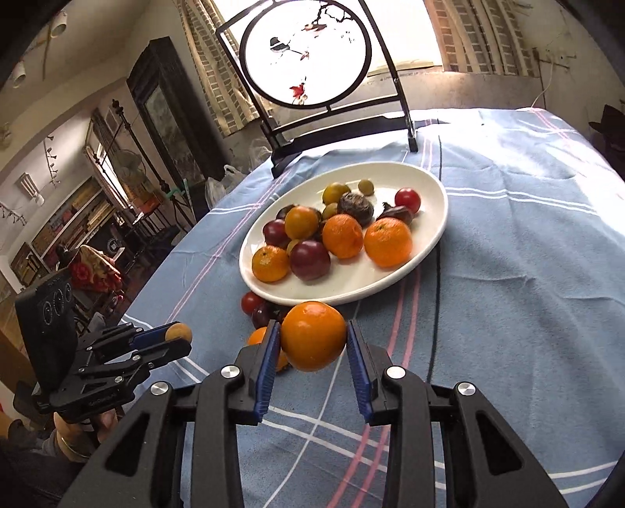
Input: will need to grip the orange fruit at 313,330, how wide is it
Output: Around 3.1 centimetres across.
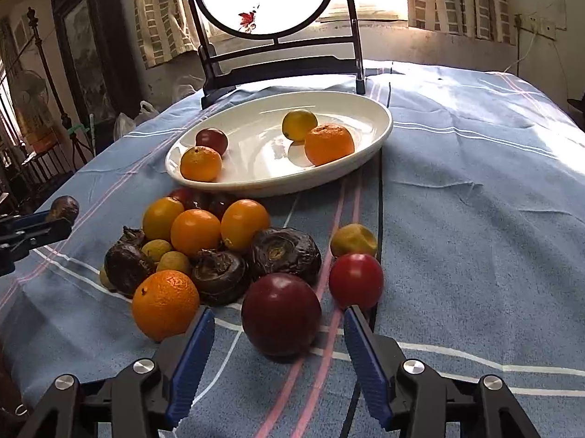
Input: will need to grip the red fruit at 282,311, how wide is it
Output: Around 3.9 centimetres across.
